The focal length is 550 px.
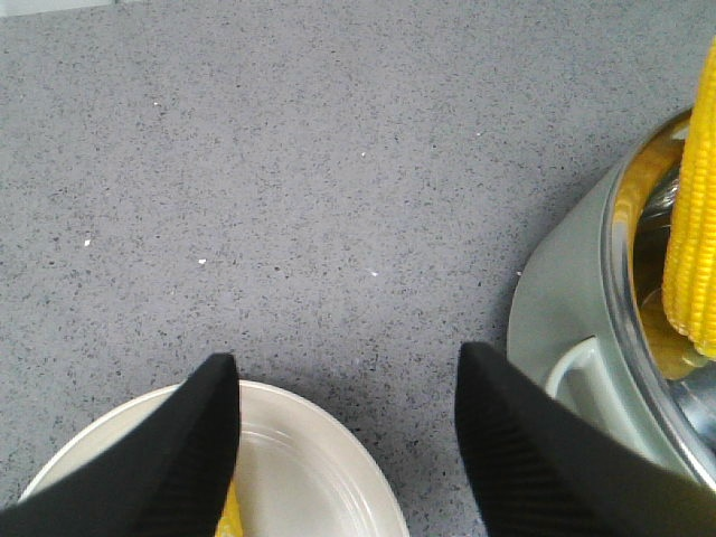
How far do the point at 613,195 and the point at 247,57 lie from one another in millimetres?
317

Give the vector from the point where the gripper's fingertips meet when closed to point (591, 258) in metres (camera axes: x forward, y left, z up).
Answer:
(0.113, -0.102, 0.024)

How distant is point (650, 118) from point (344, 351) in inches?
12.53

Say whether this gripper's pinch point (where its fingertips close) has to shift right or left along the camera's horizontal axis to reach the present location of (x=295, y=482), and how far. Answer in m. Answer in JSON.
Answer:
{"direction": "left", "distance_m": 0.027}

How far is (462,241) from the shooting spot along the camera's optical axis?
1.263ft

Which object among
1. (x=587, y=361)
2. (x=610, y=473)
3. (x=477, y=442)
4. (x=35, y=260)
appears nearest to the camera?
(x=610, y=473)

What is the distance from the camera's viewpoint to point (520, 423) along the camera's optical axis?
3.38 inches

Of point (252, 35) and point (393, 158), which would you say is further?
point (252, 35)

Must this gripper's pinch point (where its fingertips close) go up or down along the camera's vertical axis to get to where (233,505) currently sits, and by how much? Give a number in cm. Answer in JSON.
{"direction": "down", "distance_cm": 9.3}

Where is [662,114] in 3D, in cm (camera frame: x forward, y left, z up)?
(45.4, -25.6, 10.6)

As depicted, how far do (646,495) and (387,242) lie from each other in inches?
12.45

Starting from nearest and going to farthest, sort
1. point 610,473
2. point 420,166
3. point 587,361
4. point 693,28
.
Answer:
point 610,473
point 587,361
point 420,166
point 693,28

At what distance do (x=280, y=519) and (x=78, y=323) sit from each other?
165mm

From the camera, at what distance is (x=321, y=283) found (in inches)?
14.22

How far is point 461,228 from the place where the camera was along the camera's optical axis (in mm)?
390

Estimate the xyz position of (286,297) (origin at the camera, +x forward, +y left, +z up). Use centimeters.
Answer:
(35.5, 3.8, -3.3)

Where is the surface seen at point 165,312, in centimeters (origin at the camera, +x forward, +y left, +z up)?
(34.4, 11.2, -4.2)

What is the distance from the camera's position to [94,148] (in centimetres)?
40.1

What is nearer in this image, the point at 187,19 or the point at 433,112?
the point at 433,112

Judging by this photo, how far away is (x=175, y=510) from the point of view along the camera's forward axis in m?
0.08

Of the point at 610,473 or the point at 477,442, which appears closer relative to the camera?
the point at 610,473

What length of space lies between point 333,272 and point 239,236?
0.07 metres

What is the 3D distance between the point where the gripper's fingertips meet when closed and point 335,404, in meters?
0.21

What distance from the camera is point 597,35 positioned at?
49.7 centimetres

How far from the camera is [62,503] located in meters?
0.07

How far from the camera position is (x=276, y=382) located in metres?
0.33

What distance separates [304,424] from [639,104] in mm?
373
